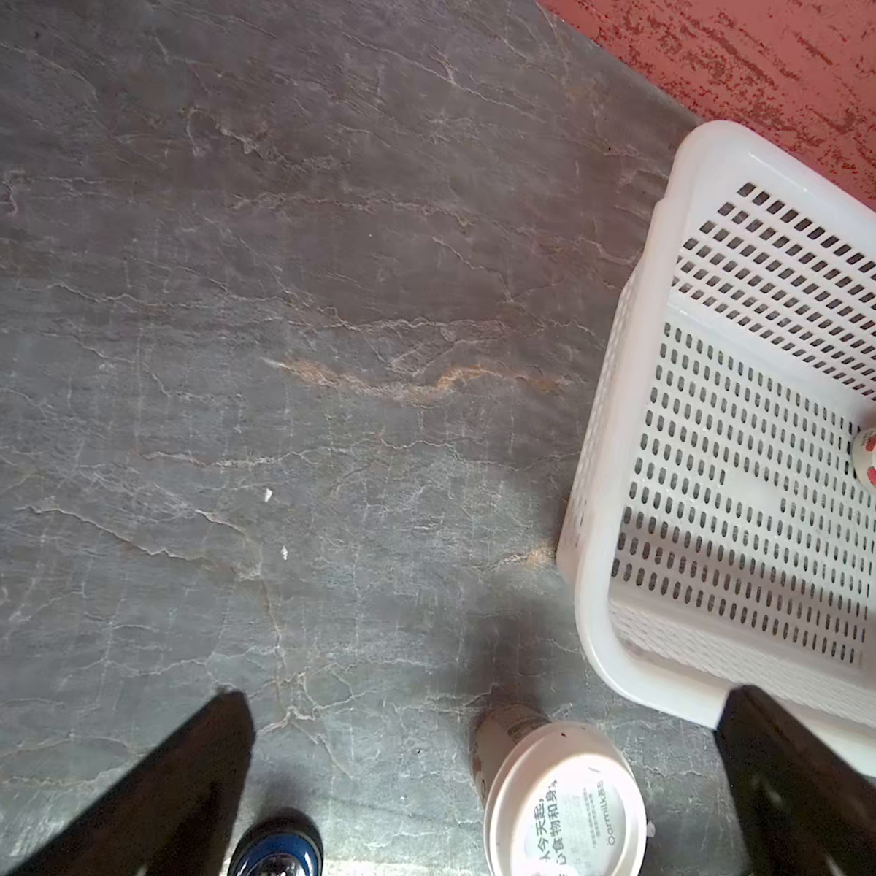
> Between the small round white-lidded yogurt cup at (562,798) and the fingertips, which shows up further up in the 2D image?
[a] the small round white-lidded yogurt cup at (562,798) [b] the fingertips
b
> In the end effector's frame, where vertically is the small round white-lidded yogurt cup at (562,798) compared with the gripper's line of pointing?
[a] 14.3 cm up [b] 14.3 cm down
b
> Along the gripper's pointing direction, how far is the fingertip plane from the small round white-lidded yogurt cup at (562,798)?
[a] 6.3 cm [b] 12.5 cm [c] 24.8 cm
a
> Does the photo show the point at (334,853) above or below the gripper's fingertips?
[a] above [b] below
b
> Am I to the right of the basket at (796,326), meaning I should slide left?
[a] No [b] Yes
a
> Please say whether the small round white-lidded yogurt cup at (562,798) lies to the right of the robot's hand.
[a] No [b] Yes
b
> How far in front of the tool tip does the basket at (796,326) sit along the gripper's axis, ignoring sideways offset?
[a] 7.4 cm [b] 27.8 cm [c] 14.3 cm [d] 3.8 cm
b
